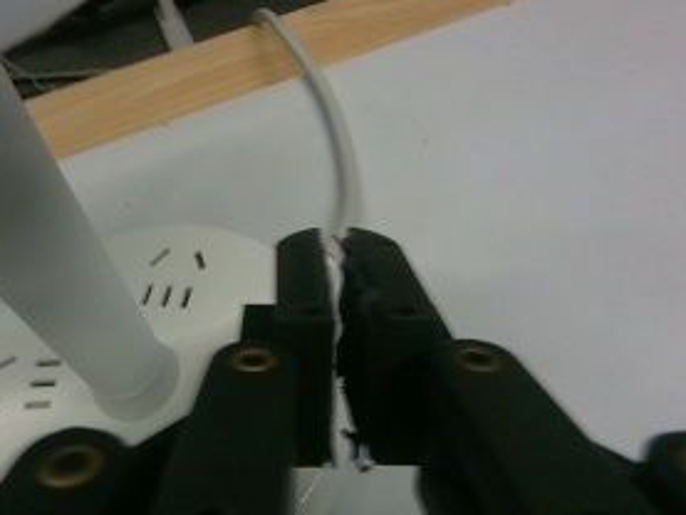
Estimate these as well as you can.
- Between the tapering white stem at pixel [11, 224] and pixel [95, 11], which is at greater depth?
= pixel [95, 11]
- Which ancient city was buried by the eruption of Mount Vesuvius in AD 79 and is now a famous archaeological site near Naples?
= The city was Pompeii.
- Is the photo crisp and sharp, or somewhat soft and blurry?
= The photo is somewhat soft and blurry.
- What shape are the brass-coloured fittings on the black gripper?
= Round, like rings
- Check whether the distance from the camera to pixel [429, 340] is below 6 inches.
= yes
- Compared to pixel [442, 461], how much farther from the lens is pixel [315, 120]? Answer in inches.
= 7.2
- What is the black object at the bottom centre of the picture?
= A robot gripper's jaws
